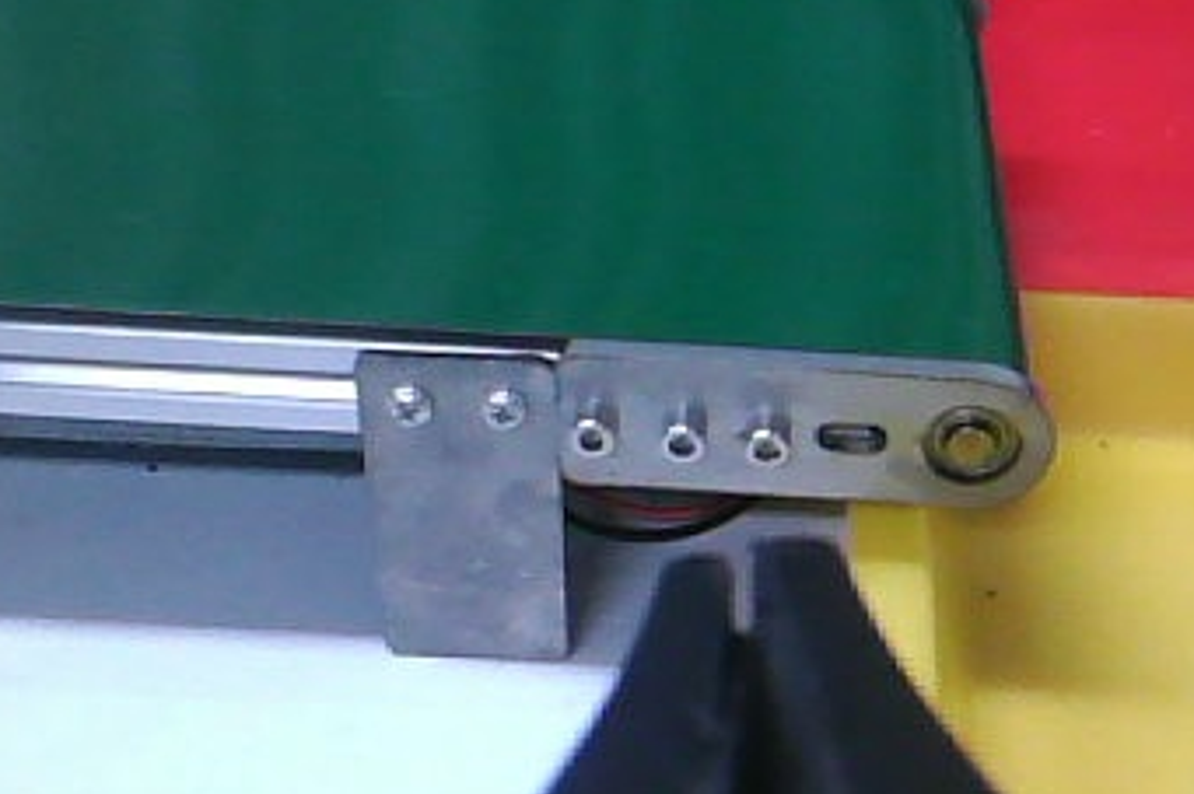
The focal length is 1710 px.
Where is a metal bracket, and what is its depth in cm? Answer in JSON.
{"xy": [460, 428], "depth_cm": 29.1}
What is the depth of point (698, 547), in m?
0.34
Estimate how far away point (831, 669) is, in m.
0.10
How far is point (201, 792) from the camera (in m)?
0.30
